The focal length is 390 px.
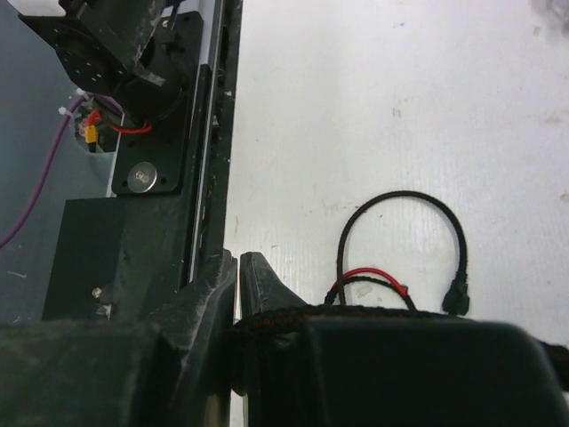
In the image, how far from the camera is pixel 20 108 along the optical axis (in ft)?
1.358

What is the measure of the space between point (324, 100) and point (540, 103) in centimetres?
15.6

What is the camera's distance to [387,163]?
305mm

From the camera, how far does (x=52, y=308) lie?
1.051 feet

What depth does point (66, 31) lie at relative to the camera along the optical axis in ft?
0.777

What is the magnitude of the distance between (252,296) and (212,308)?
1.5cm

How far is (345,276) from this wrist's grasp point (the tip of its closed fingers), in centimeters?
15.1

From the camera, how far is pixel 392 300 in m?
0.273

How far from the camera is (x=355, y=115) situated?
32.4 cm

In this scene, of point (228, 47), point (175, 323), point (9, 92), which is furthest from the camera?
point (9, 92)

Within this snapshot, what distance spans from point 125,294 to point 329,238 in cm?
17.4

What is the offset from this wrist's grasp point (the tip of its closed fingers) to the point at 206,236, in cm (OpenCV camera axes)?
(-4.7, 0.1, 17.2)

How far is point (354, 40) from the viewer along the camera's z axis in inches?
13.69

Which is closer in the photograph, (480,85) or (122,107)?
(480,85)

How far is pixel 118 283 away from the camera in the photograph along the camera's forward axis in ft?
1.035

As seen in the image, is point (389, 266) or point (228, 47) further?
point (228, 47)

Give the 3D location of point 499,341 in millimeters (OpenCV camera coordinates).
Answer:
(19, 11, 35)

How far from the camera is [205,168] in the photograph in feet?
1.120

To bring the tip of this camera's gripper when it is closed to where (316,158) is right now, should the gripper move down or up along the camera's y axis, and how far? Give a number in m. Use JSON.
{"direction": "up", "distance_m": 0.062}

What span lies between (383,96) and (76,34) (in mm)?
234

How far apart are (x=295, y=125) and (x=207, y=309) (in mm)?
267

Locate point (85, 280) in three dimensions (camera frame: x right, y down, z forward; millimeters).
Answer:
(-174, 59, 322)

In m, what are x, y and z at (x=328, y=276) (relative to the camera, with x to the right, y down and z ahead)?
(0.031, 0.046, 0.287)

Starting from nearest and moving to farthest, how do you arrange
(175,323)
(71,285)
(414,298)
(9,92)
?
1. (175,323)
2. (414,298)
3. (71,285)
4. (9,92)

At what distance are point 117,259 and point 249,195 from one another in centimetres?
12.8

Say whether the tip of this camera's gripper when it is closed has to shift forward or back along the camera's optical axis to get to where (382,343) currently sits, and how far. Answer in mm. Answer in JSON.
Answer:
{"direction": "back", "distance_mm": 114}

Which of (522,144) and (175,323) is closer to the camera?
(175,323)
